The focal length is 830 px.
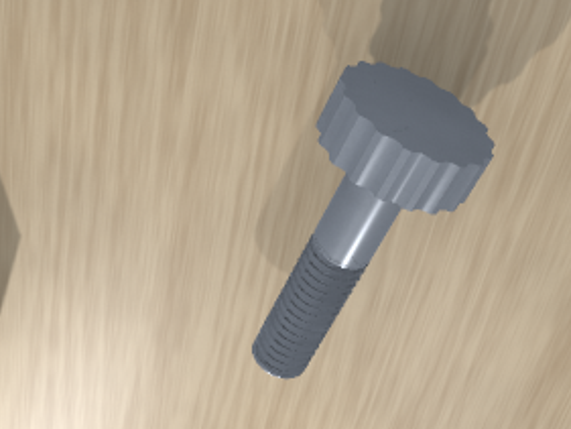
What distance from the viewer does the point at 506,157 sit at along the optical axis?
0.840 feet

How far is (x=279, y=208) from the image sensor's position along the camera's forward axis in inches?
11.01

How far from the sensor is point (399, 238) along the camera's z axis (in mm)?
280

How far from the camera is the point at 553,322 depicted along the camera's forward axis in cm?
29.1

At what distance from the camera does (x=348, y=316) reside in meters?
0.302

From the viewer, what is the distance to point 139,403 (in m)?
0.341

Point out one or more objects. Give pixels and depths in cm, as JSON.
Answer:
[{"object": "bolt", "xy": [391, 157], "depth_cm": 20.9}]

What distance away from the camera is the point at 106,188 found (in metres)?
0.285
